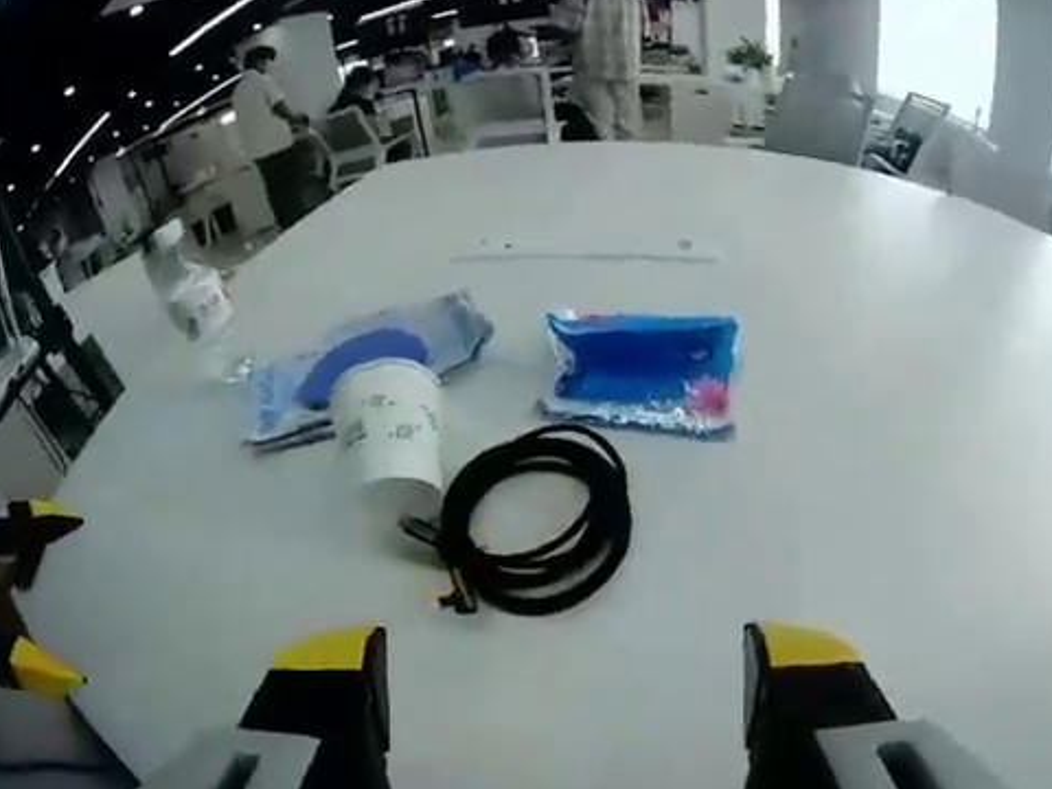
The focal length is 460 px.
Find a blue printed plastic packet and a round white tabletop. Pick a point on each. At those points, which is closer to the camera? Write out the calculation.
Blue printed plastic packet: pixel (645, 371), depth ≈ 29.8 cm
Round white tabletop: pixel (950, 421), depth ≈ 25.9 cm
Compare the depths: 25.9 < 29.8
Closer to the camera: round white tabletop
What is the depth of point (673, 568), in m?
0.219
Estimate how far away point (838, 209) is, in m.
0.547
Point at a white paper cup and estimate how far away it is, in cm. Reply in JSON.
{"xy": [391, 426], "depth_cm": 23.1}
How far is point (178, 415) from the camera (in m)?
0.357
